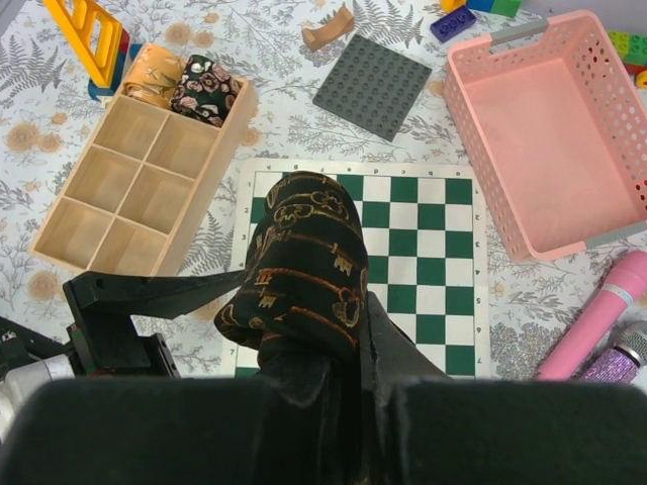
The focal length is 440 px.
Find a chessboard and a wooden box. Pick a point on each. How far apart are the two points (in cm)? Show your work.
Chessboard: pixel (419, 201), depth ~ 59.2 cm
Wooden box: pixel (129, 207), depth ~ 54.3 cm
Offset in the image plane ~ 36.8 cm
Depth offset = 59.2 - 54.3 = 4.9 cm
Distance = sqrt(offset in the image plane**2 + depth offset**2) = sqrt(36.8**2 + 4.9**2) = 37.1 cm
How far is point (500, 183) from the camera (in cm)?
51.0
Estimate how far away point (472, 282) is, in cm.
56.7
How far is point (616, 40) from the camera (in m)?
0.597
